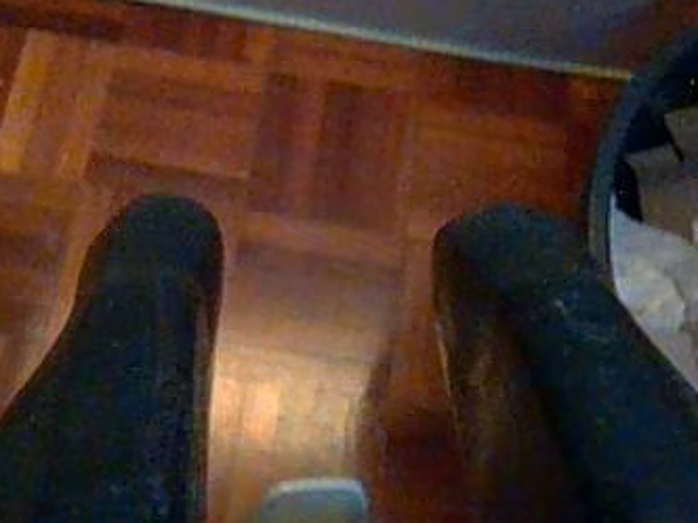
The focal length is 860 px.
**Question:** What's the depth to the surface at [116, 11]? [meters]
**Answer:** About 0.654 meters from the camera.

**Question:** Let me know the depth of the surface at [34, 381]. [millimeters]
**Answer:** Somewhere near 71 millimeters.

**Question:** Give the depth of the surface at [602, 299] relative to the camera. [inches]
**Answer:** 3.0 inches, roughly.

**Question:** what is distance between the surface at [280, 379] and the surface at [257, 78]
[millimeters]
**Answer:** Best guess: 232 millimeters.

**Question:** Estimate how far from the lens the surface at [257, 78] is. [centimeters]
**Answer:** 65.3 centimeters, roughly.

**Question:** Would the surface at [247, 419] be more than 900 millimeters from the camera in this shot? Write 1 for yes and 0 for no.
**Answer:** 0

